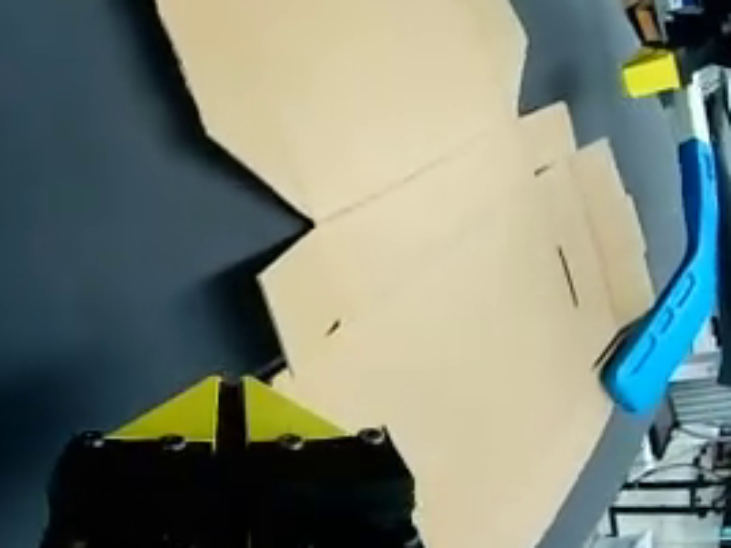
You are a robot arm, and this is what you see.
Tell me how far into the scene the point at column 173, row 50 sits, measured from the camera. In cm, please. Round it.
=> 18 cm
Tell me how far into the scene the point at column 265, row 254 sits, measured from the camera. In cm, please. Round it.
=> 20 cm
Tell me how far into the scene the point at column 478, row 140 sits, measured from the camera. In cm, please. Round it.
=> 30 cm
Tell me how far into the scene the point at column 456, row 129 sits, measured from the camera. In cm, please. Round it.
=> 29 cm
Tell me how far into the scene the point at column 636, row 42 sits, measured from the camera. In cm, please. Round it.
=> 66 cm
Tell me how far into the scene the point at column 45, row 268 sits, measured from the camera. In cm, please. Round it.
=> 14 cm
